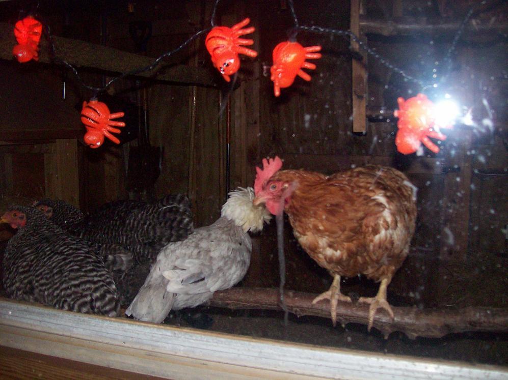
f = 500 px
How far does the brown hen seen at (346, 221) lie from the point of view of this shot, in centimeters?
The brown hen seen at (346, 221) sits 93 centimeters from the camera.

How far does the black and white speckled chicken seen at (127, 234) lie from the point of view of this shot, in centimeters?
The black and white speckled chicken seen at (127, 234) sits 130 centimeters from the camera.

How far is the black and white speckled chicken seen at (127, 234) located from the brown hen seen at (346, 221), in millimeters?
The straight-line distance between the black and white speckled chicken seen at (127, 234) and the brown hen seen at (346, 221) is 630 millimeters.

